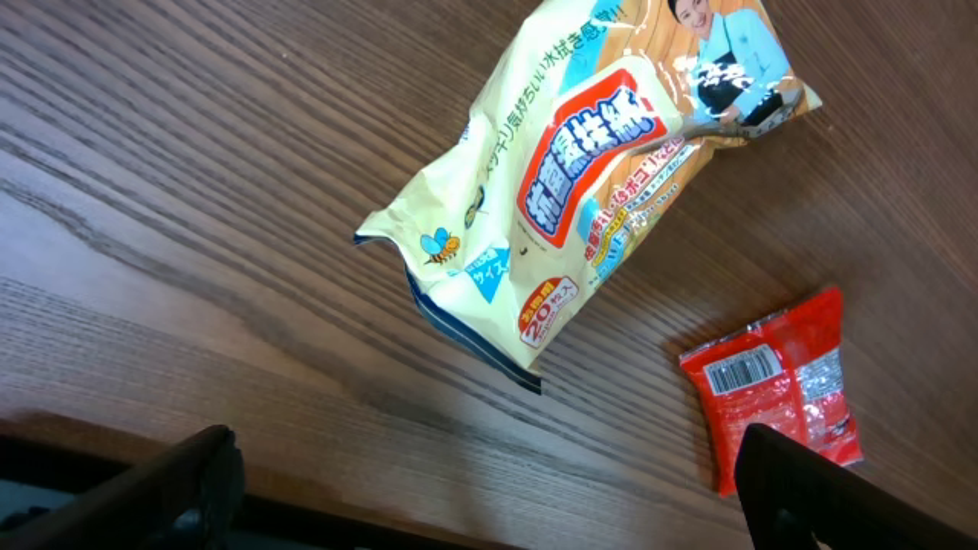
Would the white barcode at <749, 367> be on the right or left hand side of a person facing the camera head-on?

left

Would taping a card over the right half of the image leave the white barcode mostly uncovered?

no

Would pulling the yellow snack bag at <636, 83> to the right bring it closer to the centre of the photo?

no

